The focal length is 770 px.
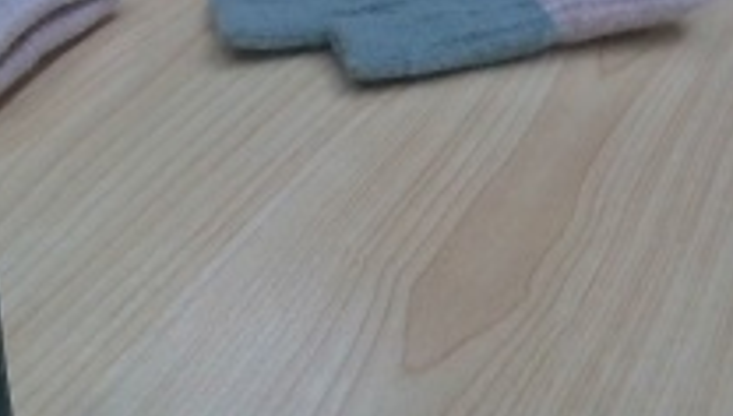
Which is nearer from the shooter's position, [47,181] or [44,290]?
[44,290]

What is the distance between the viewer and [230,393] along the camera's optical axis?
0.148 m

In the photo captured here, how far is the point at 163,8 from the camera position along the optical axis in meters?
0.278

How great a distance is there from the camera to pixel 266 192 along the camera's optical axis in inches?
7.74

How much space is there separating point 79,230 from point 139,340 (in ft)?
0.138

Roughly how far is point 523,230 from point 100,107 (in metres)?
0.130

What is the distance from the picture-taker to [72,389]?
147 millimetres

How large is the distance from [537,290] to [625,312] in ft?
0.061

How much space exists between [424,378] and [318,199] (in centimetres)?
6.1

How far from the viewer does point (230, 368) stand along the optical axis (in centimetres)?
15.2

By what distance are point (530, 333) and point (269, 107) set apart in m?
0.107

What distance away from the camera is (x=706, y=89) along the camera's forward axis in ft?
0.768

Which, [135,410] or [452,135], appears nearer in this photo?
[135,410]

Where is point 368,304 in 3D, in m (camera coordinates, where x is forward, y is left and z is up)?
(0.166, 0.000, -0.021)

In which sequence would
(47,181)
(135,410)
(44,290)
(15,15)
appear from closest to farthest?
(135,410)
(44,290)
(47,181)
(15,15)

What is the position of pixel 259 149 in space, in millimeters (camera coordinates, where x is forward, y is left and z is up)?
(211, 30, 16)

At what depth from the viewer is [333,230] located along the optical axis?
0.608ft

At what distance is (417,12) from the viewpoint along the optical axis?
0.816 feet

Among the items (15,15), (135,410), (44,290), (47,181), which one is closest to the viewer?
(135,410)

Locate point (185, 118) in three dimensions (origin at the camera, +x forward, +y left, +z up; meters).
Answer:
(0.223, 0.053, 0.026)

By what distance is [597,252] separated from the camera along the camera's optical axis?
0.180 meters

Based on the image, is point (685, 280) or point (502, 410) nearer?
point (502, 410)

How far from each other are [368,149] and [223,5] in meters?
0.083
